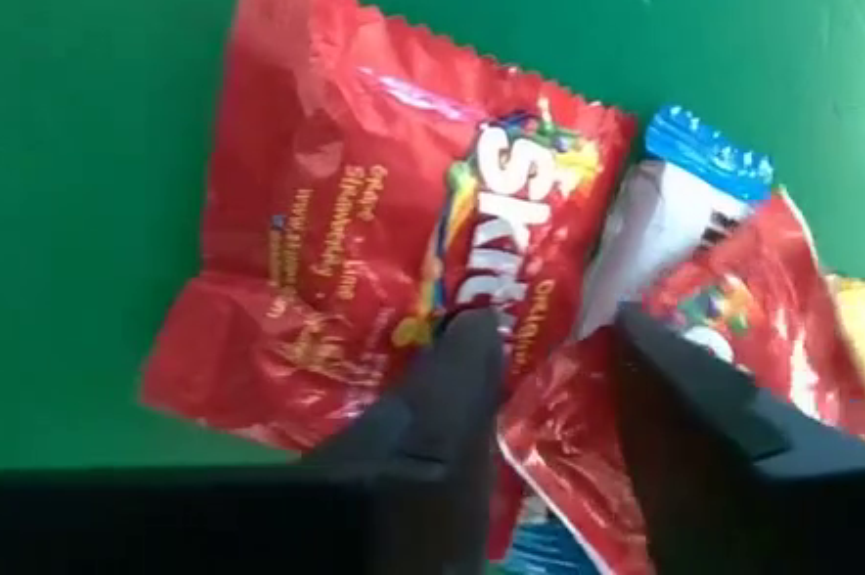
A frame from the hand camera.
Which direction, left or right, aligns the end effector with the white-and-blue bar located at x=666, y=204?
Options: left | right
right

